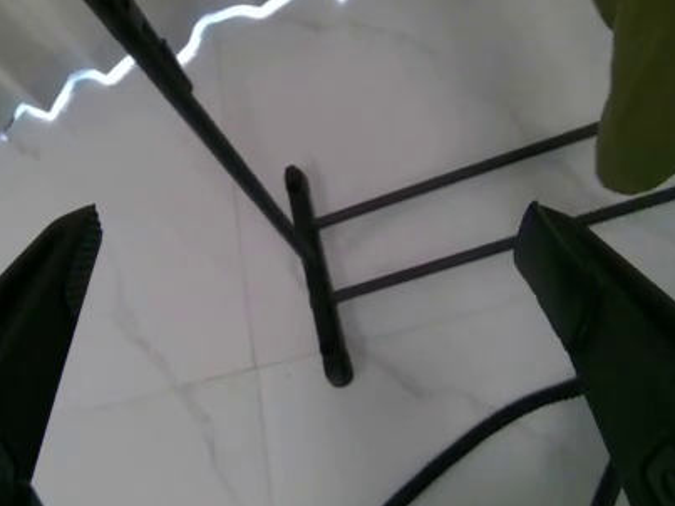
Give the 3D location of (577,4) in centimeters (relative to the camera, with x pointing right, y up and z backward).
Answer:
(41.8, 44.1, -100.4)

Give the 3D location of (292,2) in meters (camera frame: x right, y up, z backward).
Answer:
(-0.106, 0.570, -1.210)

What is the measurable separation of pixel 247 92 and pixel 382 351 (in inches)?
24.78

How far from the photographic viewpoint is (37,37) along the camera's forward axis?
116.1 centimetres

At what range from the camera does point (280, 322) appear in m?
0.903

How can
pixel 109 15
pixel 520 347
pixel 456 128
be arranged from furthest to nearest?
1. pixel 456 128
2. pixel 520 347
3. pixel 109 15

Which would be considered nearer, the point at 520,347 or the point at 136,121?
the point at 520,347

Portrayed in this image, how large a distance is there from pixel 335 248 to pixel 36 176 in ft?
2.596

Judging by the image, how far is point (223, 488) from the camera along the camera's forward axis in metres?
0.815

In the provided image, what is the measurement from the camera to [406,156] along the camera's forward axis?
97.1 cm

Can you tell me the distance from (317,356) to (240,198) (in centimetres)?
35.1

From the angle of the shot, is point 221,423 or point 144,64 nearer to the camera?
point 144,64

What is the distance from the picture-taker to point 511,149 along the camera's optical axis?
0.920 meters

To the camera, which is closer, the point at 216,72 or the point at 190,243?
the point at 190,243

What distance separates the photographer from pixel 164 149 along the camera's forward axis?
1.136 m

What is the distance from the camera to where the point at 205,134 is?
577mm

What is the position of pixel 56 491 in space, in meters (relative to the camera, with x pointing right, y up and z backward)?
(-0.482, -0.411, -0.875)

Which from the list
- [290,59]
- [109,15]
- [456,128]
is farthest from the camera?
[290,59]

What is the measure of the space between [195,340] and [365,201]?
1.262 ft

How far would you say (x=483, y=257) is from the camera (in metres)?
0.860

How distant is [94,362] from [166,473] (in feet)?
0.856

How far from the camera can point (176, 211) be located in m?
1.058

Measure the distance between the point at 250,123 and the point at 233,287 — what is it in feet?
1.187
